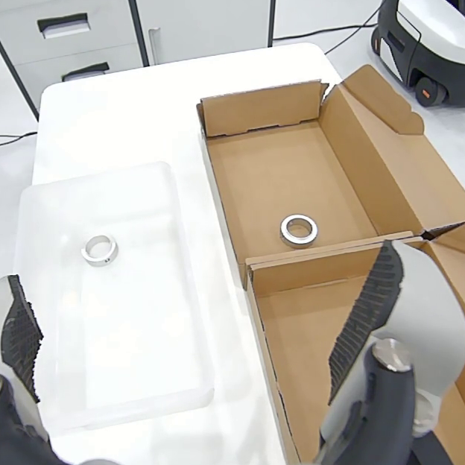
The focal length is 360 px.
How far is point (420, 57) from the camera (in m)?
1.491
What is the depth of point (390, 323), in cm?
7.8
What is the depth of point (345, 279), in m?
0.461
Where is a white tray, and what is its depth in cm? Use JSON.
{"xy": [124, 352], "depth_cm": 43.7}
